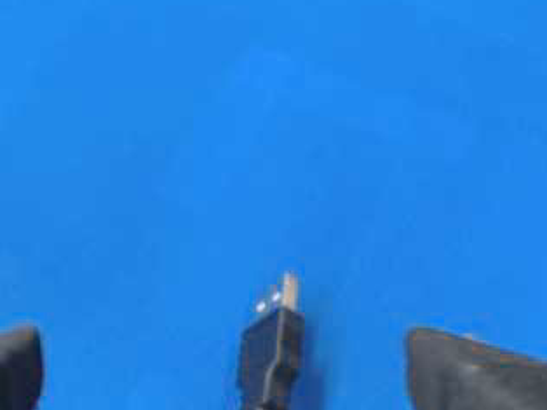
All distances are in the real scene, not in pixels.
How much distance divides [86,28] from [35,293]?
0.11 m

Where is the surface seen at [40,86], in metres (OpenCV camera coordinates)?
(-0.073, -0.037, 0.359)

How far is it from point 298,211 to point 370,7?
98 mm

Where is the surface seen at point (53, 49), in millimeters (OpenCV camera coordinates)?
(-71, -50, 370)

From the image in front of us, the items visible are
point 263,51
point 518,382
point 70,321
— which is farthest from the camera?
point 263,51

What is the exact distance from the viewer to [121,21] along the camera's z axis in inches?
15.04

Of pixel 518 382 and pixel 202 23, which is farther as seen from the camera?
pixel 202 23

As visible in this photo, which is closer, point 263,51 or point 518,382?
point 518,382

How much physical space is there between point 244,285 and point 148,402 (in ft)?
0.15

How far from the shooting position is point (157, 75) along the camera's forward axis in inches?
14.46

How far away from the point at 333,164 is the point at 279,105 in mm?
29

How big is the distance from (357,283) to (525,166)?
7.4 cm

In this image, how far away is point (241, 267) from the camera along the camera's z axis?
0.32 m

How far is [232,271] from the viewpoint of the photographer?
1.045 ft

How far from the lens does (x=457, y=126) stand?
368mm

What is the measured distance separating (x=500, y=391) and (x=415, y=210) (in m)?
0.22

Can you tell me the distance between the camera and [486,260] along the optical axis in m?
0.33

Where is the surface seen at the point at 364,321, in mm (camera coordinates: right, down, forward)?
(26, 33, 317)

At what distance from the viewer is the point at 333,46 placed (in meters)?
0.39

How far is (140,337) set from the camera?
11.81 inches

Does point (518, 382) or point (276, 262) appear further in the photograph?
point (276, 262)

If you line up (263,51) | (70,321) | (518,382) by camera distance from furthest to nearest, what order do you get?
(263,51) → (70,321) → (518,382)

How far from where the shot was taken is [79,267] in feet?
1.02
